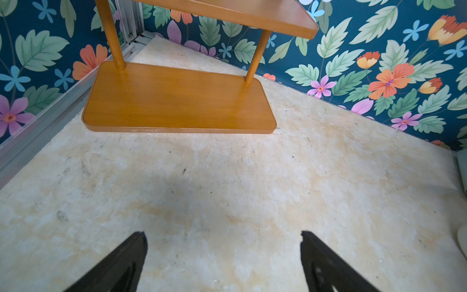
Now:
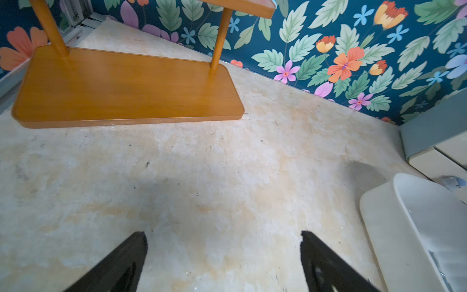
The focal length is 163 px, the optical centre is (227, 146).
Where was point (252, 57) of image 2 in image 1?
[286, 71]
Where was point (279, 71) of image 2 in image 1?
[314, 86]
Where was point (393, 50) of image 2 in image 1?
[451, 67]
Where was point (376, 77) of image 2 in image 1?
[427, 95]
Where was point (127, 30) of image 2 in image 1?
[172, 45]
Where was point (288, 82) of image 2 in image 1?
[322, 97]
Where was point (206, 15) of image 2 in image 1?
[244, 32]
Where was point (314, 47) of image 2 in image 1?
[355, 62]
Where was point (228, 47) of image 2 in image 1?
[263, 62]
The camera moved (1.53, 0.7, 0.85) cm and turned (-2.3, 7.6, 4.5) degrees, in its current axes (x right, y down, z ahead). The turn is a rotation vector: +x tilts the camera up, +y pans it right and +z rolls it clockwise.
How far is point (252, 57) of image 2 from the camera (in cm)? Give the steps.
In image 1: (286, 71)
Lens distortion: small, but non-square pixels can throw off triangulation
Depth: about 39.1 cm
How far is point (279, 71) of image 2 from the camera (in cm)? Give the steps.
In image 1: (314, 86)
Lens distortion: small, but non-square pixels can throw off triangulation
Depth: about 41.3 cm
